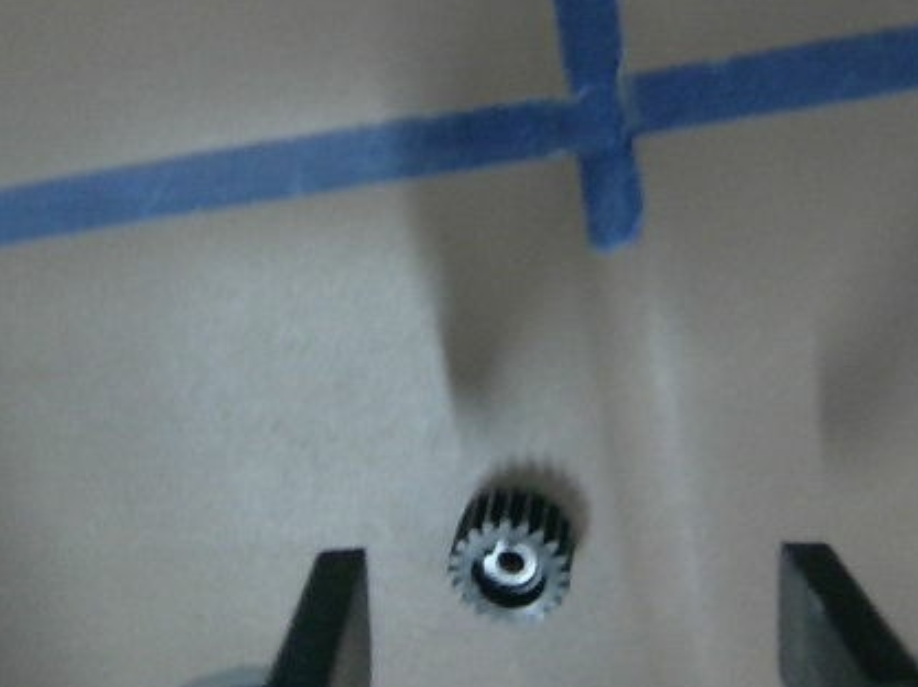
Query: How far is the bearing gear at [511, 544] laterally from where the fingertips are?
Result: left by 9 mm
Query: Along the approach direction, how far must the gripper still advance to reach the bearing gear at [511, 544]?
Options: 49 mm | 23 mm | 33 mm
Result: 23 mm
